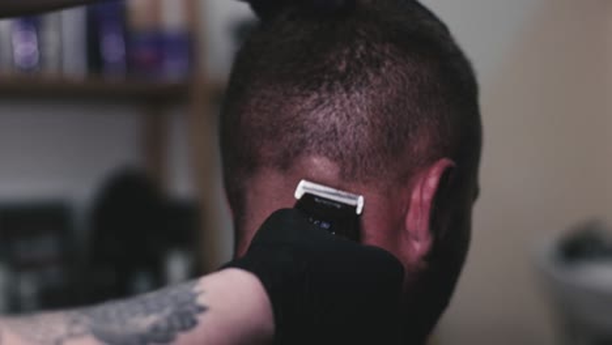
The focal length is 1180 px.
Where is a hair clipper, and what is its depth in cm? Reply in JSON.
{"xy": [331, 209], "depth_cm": 75.2}
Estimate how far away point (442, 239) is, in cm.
85.0
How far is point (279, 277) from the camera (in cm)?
66.8
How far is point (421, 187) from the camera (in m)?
0.823
